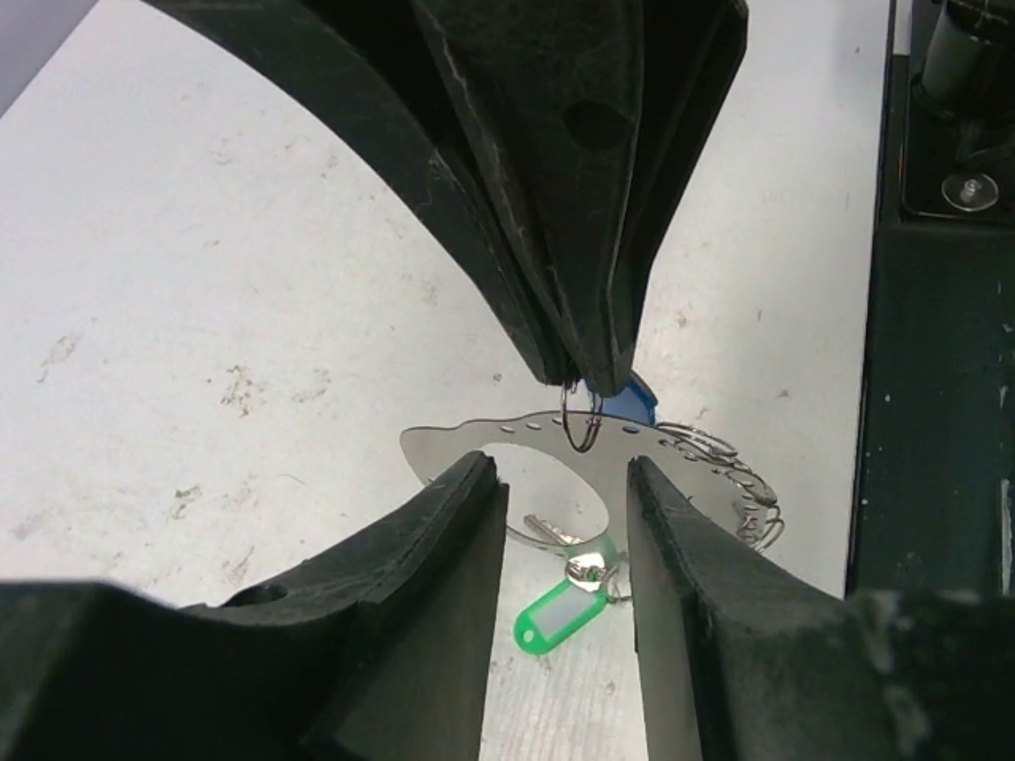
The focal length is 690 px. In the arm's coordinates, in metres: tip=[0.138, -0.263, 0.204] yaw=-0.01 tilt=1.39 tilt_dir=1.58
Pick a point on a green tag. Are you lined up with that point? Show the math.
Green tag: at (552, 615)
Spot straight below the gripper: (629, 628)
Gap right in the picture ≈ -0.036 m
Gap up in the picture ≈ 0.007 m
Picture right, in the arm's axes = (cos(yaw), sin(yaw)) = (cos(-0.01), sin(-0.01)) = (1.000, -0.010)
Picture up, in the arm's axes = (-sin(yaw), cos(yaw)) = (0.010, 1.000)
Move = gap right · picture right + gap up · picture up = -0.036 · (1.000, -0.010) + 0.007 · (0.010, 1.000) = (-0.036, 0.007) m
Goal = tip + move = (0.138, -0.263) + (-0.036, 0.007) = (0.102, -0.256) m
Distance to move = √((-0.036)² + 0.007²) = 0.037 m
Lined up (within 0.02 m)? 0.037 ≥ 0.02, so no
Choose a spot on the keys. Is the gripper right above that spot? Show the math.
Keys: at (549, 531)
Spot straight below the gripper: (629, 628)
Gap right in the picture ≈ -0.038 m
Gap up in the picture ≈ 0.047 m
Picture right, in the arm's axes = (cos(yaw), sin(yaw)) = (cos(-0.01), sin(-0.01)) = (1.000, -0.010)
Picture up, in the arm's axes = (-sin(yaw), cos(yaw)) = (0.010, 1.000)
Move = gap right · picture right + gap up · picture up = -0.038 · (1.000, -0.010) + 0.047 · (0.010, 1.000) = (-0.038, 0.047) m
Goal = tip + move = (0.138, -0.263) + (-0.038, 0.047) = (0.100, -0.216) m
Distance to move = √((-0.038)² + 0.047²) = 0.060 m
Lined up (within 0.02 m)? 0.060 ≥ 0.02, so no
